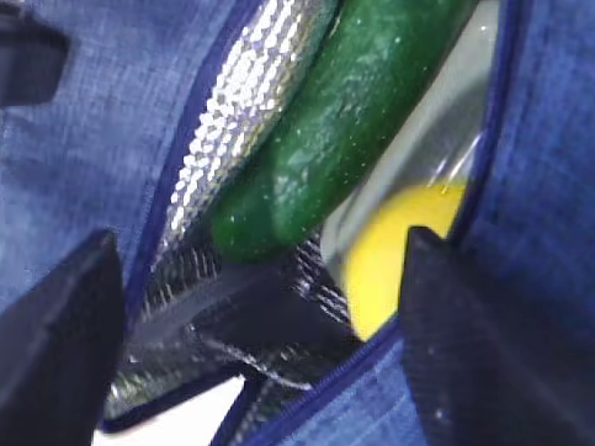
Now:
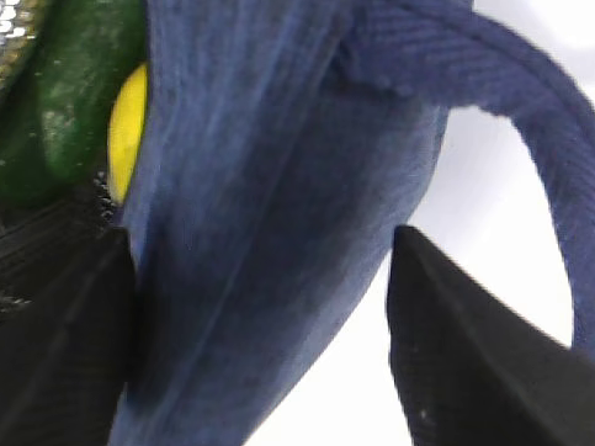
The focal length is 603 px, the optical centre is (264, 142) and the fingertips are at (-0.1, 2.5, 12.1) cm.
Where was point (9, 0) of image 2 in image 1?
[266, 75]
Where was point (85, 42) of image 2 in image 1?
[329, 116]
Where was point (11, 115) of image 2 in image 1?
[247, 178]
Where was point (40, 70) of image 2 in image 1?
[281, 137]
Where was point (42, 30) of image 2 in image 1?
[289, 102]
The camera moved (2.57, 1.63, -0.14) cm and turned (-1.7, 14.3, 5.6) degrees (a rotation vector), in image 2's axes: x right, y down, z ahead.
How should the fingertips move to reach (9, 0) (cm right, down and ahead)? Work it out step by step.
In image 1: (266, 75)
Lens distortion: small
Without the rotation = (266, 75) rotated by (1.7, -14.3, -5.6) degrees = (105, 62)
Shift in x = 105 - 9 = 96 px
Pixels from centre = 105 - 264 = -159 px
Depth = (focal length · move right - pixels from centre · move ahead) / shift = (603 · 2.57 - (-159) · (-0.14)) / 96 = (1549.71 - 22.26) / 96 = 1527.45 / 96 = 15.9 cm
Right of the camera = (x - centre x) · depth / focal length = (9 - 264) · 15.9 / 603 = -6.7 cm
Down from the camera = (y - centre y) · depth / focal length = (0 - 142) · 15.9 / 603 = -3.7 cm
Offset = (right, down, depth) - fingertips = (-6.7, -3.7, 15.9) - (-0.1, 2.5, 12.1) = (-6.6, -6.2, 3.8) cm
Between the fingers? no
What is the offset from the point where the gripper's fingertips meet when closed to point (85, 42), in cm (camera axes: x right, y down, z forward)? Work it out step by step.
In image 1: (329, 116)
Lens distortion: small
Without the rotation = (329, 116) rotated by (1.7, -14.3, -5.6) degrees = (174, 99)
Shift in x = 174 - 85 = 89 px
Pixels from centre = 174 - 264 = -90 px
Depth = (focal length · move right - pixels from centre · move ahead) / shift = (603 · 2.57 - (-90) · (-0.14)) / 89 = (1549.71 - 12.6) / 89 = 1537.11 / 89 = 17.3 cm
Right of the camera = (x - centre x) · depth / focal length = (85 - 264) · 17.3 / 603 = -5.1 cm
Down from the camera = (y - centre y) · depth / focal length = (42 - 142) · 17.3 / 603 = -2.9 cm
Offset = (right, down, depth) - fingertips = (-5.1, -2.9, 17.3) - (-0.1, 2.5, 12.1) = (-5.0, -5.4, 5.2) cm
Between the fingers? no
